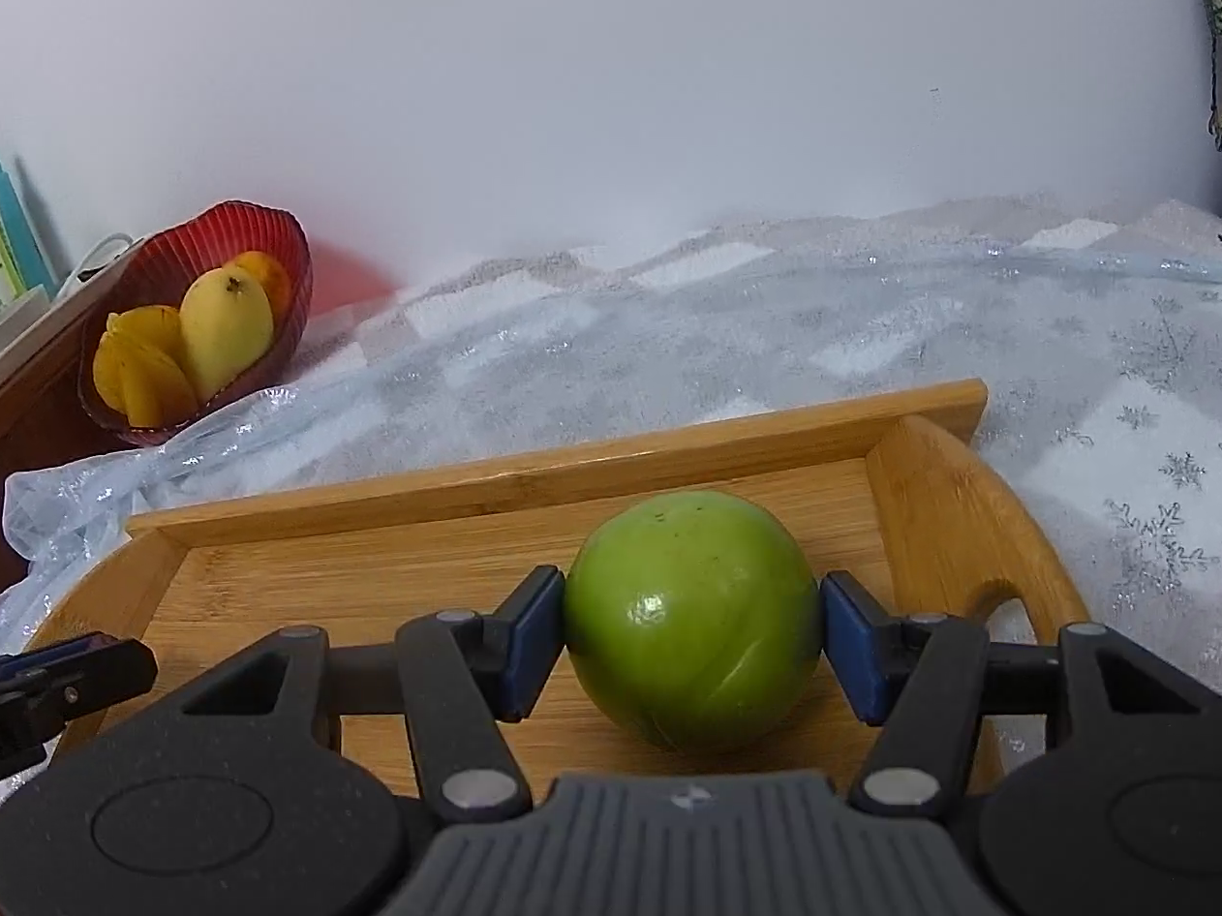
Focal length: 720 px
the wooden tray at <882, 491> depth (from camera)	21.4 centimeters
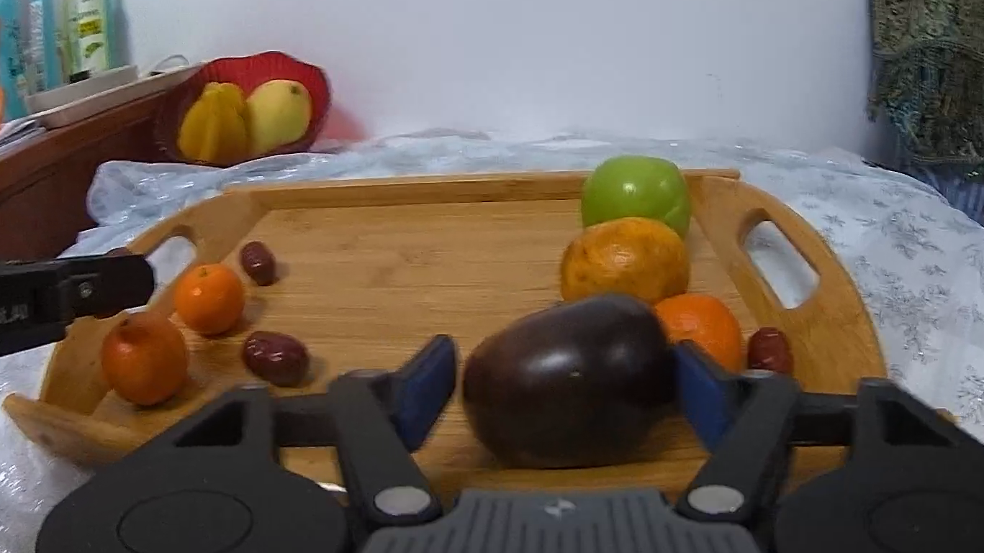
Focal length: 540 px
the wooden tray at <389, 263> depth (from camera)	28.3 centimeters
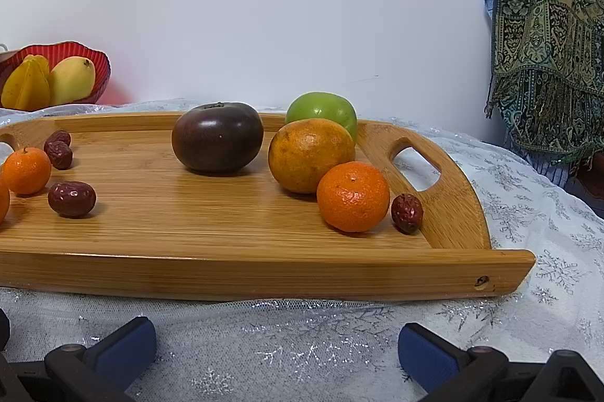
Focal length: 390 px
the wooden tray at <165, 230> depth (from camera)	20.3 centimeters
